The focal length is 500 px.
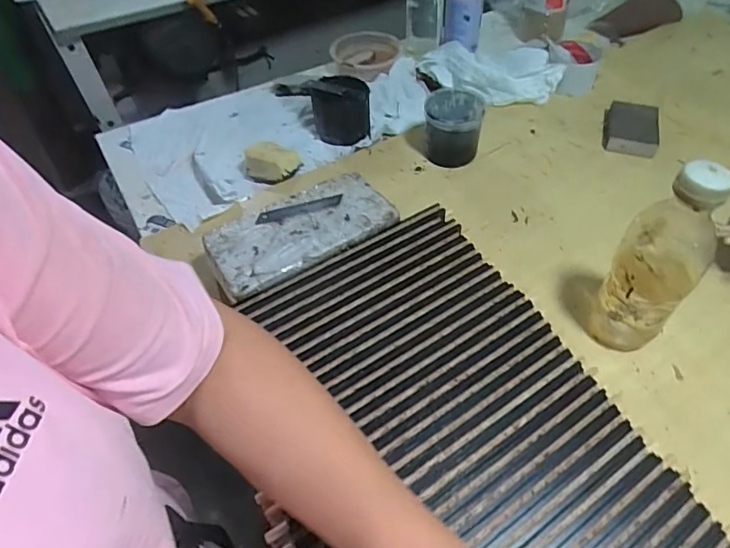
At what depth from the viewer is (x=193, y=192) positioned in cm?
70.9

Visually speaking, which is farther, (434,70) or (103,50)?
(103,50)

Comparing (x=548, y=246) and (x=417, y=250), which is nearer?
(x=417, y=250)

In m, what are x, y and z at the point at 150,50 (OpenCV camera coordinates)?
(-0.535, -0.561, 1.304)

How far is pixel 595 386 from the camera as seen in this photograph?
1.417 feet

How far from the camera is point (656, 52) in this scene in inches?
36.76

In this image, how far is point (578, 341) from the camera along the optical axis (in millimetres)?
504

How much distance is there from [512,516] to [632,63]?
34.15 inches

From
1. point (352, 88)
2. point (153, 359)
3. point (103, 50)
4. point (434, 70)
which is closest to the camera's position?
point (153, 359)

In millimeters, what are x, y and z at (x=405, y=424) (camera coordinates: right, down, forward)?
(35, 128, 422)

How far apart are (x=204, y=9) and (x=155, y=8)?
0.321ft

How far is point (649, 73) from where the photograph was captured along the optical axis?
34.22 inches

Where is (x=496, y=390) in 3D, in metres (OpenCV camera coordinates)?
(0.118, 0.104, 0.435)

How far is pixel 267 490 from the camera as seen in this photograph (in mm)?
305

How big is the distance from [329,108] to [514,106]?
304mm

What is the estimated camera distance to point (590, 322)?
1.764 ft

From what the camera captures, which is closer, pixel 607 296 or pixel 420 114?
pixel 607 296

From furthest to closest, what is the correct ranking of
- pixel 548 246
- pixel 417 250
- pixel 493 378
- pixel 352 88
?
pixel 352 88, pixel 548 246, pixel 417 250, pixel 493 378

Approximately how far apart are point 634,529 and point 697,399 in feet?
0.604

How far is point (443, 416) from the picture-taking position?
42.3 cm

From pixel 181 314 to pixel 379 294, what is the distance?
0.807 ft

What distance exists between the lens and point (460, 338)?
18.65 inches

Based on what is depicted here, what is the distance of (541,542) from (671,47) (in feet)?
3.248
